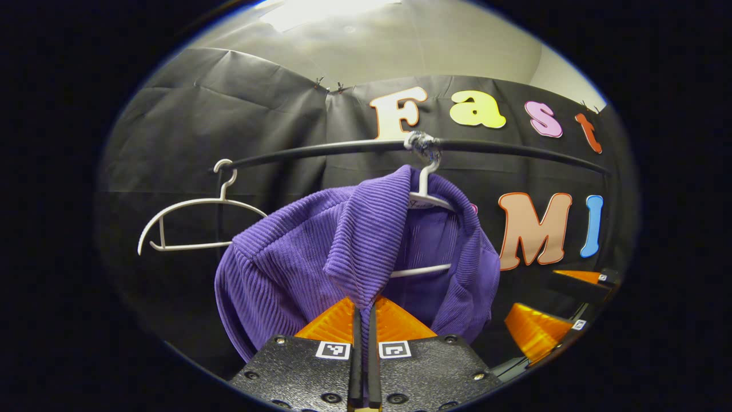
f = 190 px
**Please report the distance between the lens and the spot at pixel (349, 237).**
0.125 meters

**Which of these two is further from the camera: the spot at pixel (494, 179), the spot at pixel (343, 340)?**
the spot at pixel (494, 179)

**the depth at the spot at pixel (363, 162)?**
0.671 meters

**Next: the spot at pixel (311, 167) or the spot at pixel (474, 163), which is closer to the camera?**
the spot at pixel (474, 163)

